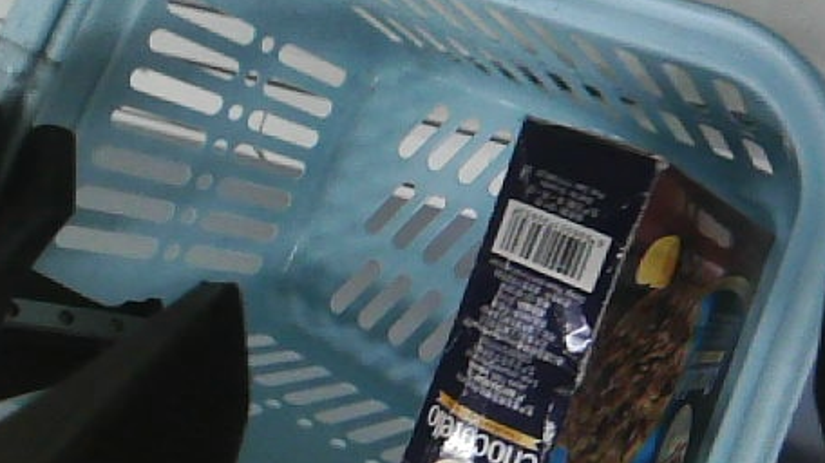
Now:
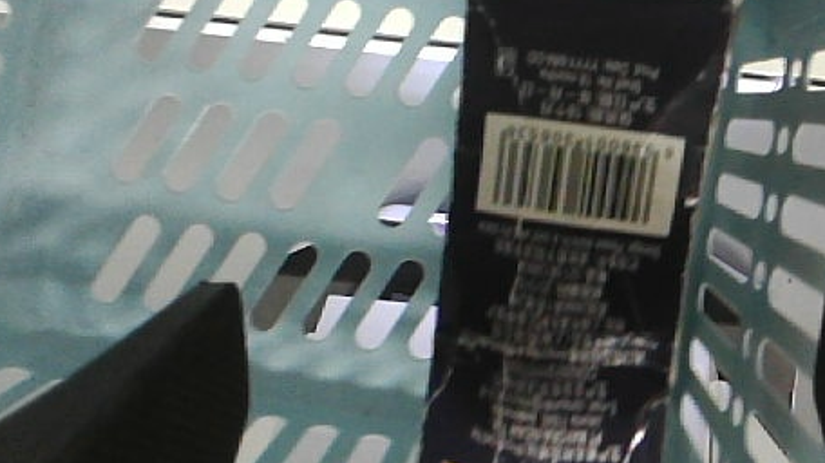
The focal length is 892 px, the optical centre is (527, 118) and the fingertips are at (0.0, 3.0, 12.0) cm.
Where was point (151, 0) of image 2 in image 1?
[414, 117]
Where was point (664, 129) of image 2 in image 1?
[600, 229]
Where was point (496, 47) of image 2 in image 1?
[523, 164]
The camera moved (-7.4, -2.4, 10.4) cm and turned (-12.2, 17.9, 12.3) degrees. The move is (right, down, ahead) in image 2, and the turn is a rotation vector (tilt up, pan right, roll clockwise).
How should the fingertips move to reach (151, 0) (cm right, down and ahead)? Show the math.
Match in image 1: (414, 117)
Lens distortion: small
With the camera's turn undone = (414, 117) rotated by (12.2, -17.9, -12.3) degrees = (85, -26)
Parallax in x = 85 − 151 = -66 px
Pixels from centre = 85 − 527 = -442 px
Depth = (focal length × move right − pixels from centre × move ahead) / parallax = (892 × (-7.4) − (-442) × 10.4) / (-66) = (-6600.8 − (-4596.8)) / (-66) = -2004 / (-66) = 30.4 cm
Right of the camera = (x − centre x) × depth / focal length = (151 − 527) × 30.4 / 892 = -12.8 cm
Down from the camera = (y − centre y) × depth / focal length = (0 − 118) × 30.4 / 892 = -4.0 cm
Offset = (right, down, depth) − fingertips = (-12.8, -4.0, 30.4) − (0.0, 3.0, 12.0) = (-12.8, -7.0, 18.4) cm
Would the fingertips close on that exact spot? no
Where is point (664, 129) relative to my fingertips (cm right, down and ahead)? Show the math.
Match in image 1: (600, 229)
Lens distortion: small
With the camera's turn undone = (600, 229) rotated by (12.2, -17.9, -12.3) degrees = (321, 51)
Parallax in x = 321 − 664 = -343 px
Pixels from centre = 321 − 527 = -206 px
Depth = (focal length × move right − pixels from centre × move ahead) / parallax = (892 × (-7.4) − (-206) × 10.4) / (-343) = (-6600.8 − (-2142.4)) / (-343) = -4458.4 / (-343) = 13.0 cm
Right of the camera = (x − centre x) × depth / focal length = (664 − 527) × 13.0 / 892 = 2.0 cm
Down from the camera = (y − centre y) × depth / focal length = (129 − 118) × 13.0 / 892 = 0.2 cm
Offset = (right, down, depth) − fingertips = (2.0, 0.2, 13.0) − (0.0, 3.0, 12.0) = (2.0, -2.8, 1.0) cm
Would the fingertips close on that exact spot? no
